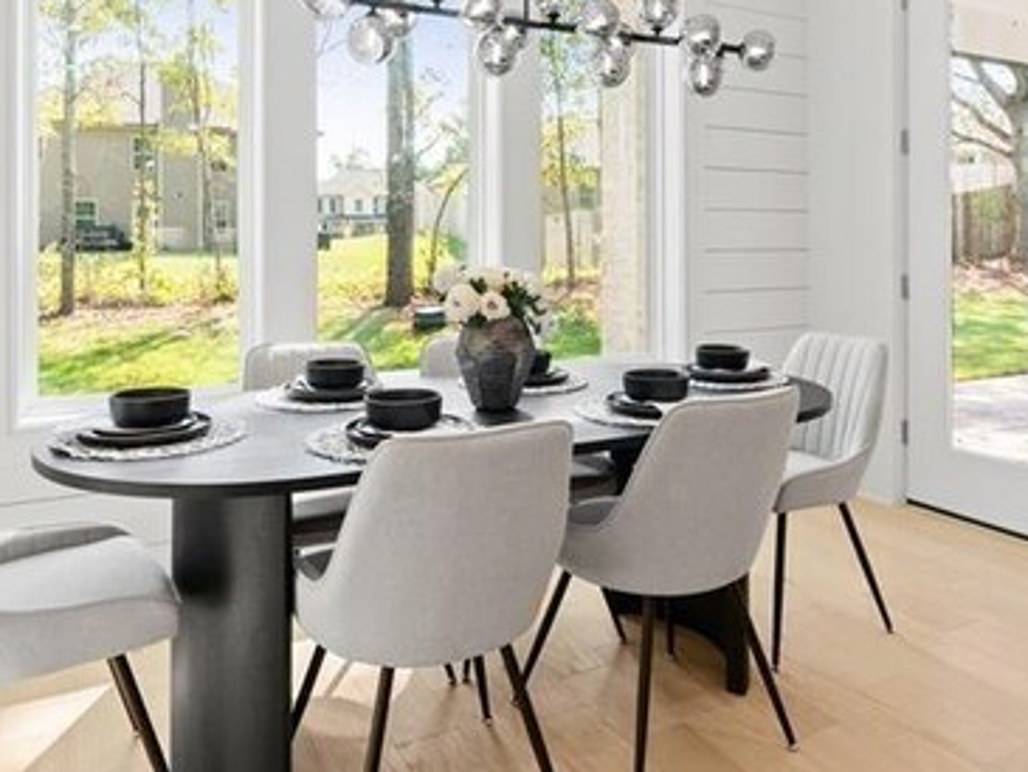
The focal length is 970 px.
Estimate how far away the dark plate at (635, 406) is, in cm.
218.2
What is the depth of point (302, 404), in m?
2.29
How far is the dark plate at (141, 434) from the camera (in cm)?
187.4
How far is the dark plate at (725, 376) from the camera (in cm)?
248.6
